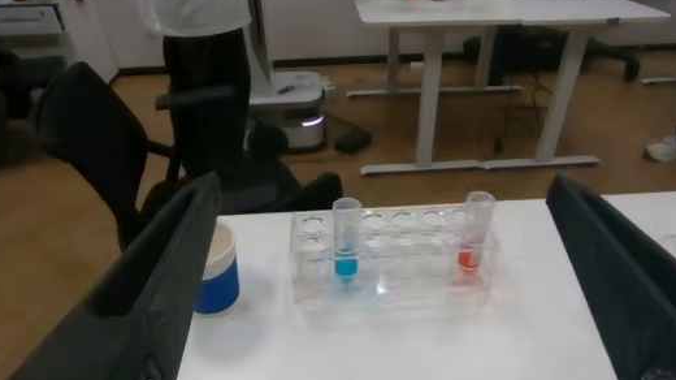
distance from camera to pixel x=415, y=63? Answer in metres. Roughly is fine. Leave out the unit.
3.3
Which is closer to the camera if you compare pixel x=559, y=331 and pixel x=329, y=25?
pixel x=559, y=331
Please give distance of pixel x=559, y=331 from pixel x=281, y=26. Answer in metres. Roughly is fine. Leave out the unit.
3.1
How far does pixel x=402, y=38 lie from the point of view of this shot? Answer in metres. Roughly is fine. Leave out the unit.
3.3
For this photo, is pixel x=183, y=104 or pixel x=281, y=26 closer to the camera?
pixel x=183, y=104
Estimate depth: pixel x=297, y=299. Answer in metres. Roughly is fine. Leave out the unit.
0.5
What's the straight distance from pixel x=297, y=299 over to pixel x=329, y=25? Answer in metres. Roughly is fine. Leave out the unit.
3.0
